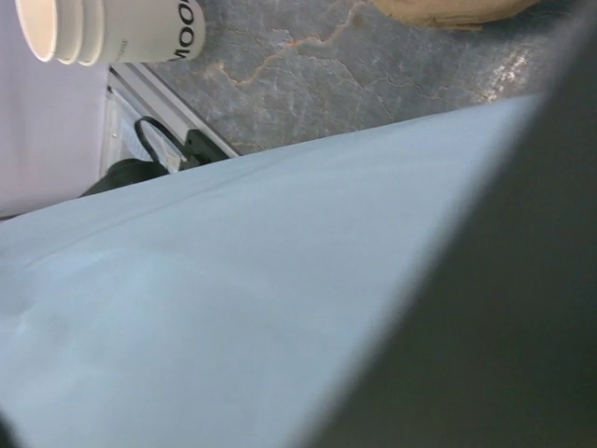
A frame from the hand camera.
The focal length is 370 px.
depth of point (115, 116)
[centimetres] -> 54.0 centimetres
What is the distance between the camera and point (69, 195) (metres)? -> 0.616 metres
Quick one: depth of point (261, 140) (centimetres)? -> 35.9 centimetres
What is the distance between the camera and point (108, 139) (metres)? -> 0.572 metres
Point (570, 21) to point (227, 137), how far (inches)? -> 11.7 inches
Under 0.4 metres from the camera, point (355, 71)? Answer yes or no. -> Yes
